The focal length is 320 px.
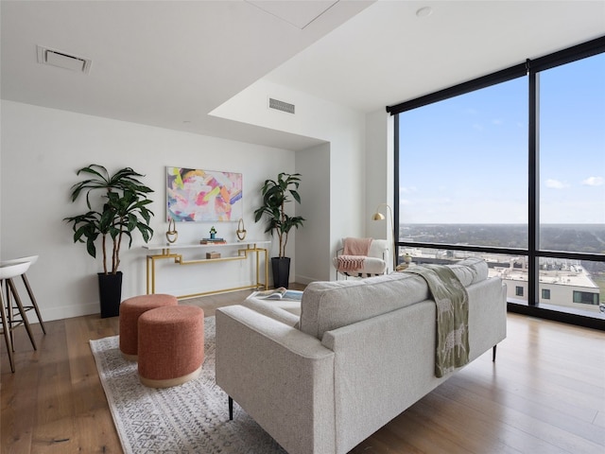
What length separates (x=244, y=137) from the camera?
15.9 ft

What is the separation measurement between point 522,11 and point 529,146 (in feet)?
4.97

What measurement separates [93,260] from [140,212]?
0.80 m

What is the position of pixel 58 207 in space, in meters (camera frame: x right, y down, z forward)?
(-2.79, -0.22, 3.67)

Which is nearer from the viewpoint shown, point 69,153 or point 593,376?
point 593,376

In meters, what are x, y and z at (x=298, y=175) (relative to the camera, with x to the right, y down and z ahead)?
(-0.07, -0.90, 5.64)

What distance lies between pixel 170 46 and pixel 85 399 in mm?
2479

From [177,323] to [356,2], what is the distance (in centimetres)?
225

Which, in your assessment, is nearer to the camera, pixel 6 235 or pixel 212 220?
pixel 6 235

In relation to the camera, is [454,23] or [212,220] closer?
[454,23]

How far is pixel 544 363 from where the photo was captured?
2.51m

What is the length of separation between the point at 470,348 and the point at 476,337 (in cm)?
11

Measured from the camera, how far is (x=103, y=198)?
12.9 feet

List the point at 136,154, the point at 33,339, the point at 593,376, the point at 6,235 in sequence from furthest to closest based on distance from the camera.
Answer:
the point at 136,154, the point at 6,235, the point at 33,339, the point at 593,376

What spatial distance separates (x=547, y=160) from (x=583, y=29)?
1.31 meters

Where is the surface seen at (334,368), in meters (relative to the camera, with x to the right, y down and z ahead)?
(0.12, 0.53, 1.22)

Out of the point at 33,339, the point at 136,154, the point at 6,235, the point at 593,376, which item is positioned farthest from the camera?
the point at 136,154

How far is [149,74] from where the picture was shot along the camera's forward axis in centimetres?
280

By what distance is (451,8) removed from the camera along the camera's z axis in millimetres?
2846

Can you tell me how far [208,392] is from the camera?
2068 mm

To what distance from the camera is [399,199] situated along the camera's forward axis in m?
5.32

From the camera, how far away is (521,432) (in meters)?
1.70

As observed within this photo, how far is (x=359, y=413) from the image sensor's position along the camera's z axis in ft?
4.35
